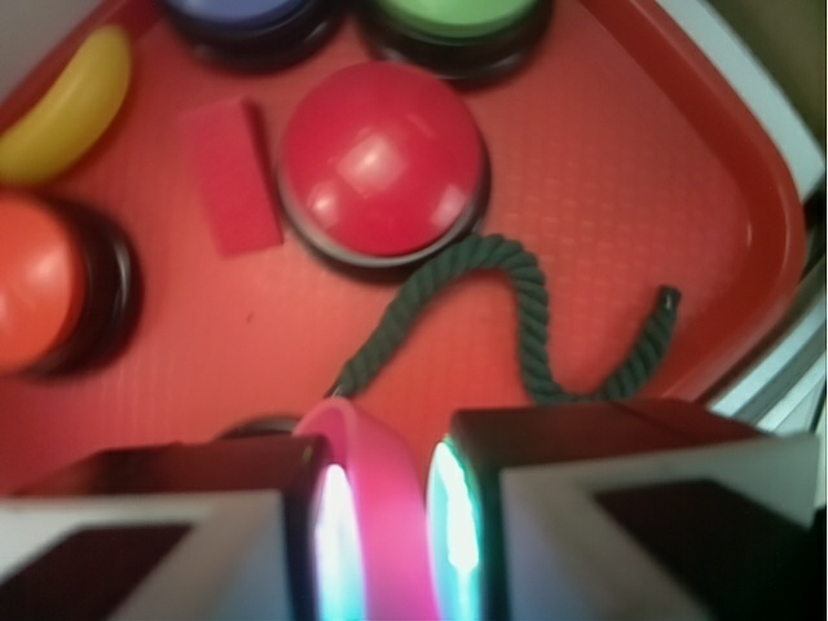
Query: How far away from the viewer does the red button sit?
Options: 3 cm | 2 cm | 15 cm | 7 cm
Result: 15 cm
Query: would the red button be more than 3.4 cm across
Options: Yes | No
Result: Yes
